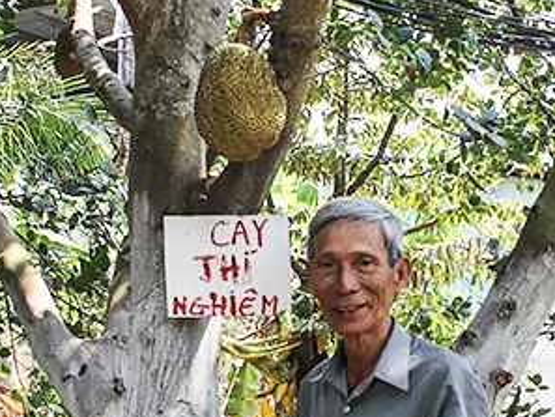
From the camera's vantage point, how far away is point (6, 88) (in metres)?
7.08

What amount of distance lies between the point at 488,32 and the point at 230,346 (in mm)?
3550

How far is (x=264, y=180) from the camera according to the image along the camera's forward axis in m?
2.61

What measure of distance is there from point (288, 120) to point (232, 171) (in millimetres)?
169

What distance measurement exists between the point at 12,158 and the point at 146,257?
5.04 meters

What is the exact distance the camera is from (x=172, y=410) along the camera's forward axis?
253cm

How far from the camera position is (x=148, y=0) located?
105 inches

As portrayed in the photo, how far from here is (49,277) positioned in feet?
15.0

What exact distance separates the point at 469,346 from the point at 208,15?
0.98m

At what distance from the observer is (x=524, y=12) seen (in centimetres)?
500

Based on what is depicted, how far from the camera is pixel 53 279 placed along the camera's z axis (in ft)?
14.6

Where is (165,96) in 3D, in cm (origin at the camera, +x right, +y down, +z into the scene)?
(-25, -25, 267)

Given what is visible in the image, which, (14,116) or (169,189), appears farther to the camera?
(14,116)

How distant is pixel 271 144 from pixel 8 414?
6.60 meters

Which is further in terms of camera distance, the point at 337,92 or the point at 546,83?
the point at 337,92

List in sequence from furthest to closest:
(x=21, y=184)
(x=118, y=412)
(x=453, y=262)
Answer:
(x=453, y=262) → (x=21, y=184) → (x=118, y=412)

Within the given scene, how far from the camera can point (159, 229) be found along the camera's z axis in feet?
8.57

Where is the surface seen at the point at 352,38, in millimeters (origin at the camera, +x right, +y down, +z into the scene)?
(305, -685, 4810)

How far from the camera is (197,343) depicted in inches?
102

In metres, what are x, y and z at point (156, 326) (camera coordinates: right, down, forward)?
(-0.27, 0.26, 2.60)

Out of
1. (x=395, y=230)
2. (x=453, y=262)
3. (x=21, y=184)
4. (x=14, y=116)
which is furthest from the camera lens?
(x=453, y=262)

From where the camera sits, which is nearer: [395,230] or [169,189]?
[395,230]

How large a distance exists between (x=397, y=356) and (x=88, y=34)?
182 cm
